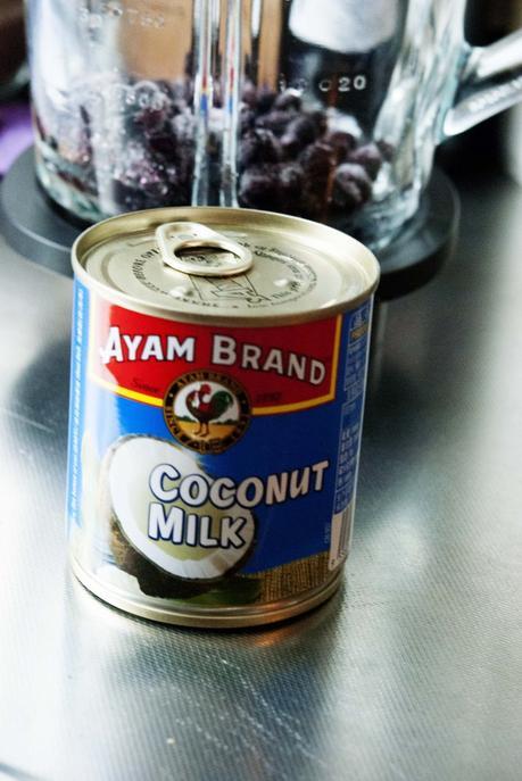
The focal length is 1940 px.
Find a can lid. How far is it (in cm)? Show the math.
Location: (225, 264)
Endpoints: (73, 255), (378, 275)
Size in pixels = sqrt((378 - 73)**2 + (275 - 255)**2) = 306 px
True size ~ 7.4 cm
Depth = focal length * true size / size in pixels = 1940 * 7.4 / 306 = 46.9 cm
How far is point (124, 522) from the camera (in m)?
0.456
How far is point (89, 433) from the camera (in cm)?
46.0
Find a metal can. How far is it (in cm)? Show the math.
Location: (214, 412)
Endpoints: (204, 623), (228, 210)
Size in pixels = sqrt((228 - 204)**2 + (623 - 210)**2) = 414 px
True size ~ 9.7 cm
Depth = focal length * true size / size in pixels = 1940 * 9.7 / 414 = 45.5 cm
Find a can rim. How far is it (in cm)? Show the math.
Location: (226, 219)
Endpoints: (72, 251), (379, 267)
Size in pixels = sqrt((379 - 72)**2 + (267 - 251)**2) = 307 px
True size ~ 7.6 cm
Depth = focal length * true size / size in pixels = 1940 * 7.6 / 307 = 48.0 cm
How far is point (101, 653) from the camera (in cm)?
46.3
